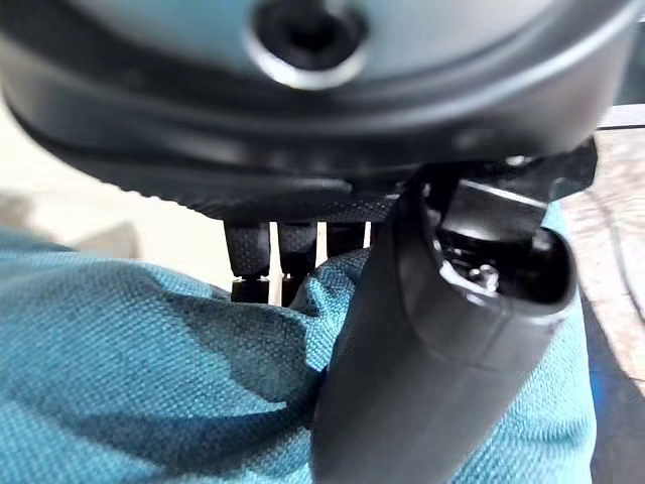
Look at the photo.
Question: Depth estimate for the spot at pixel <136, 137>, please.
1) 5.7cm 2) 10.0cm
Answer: 1)

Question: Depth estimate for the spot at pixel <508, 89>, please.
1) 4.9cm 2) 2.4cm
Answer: 1)

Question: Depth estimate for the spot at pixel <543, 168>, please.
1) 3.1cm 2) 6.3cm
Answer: 2)

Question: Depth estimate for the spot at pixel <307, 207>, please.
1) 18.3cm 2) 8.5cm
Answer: 2)

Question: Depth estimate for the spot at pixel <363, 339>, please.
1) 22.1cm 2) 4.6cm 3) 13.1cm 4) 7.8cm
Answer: 4)

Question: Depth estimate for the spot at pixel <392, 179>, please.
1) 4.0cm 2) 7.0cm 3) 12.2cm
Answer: 2)

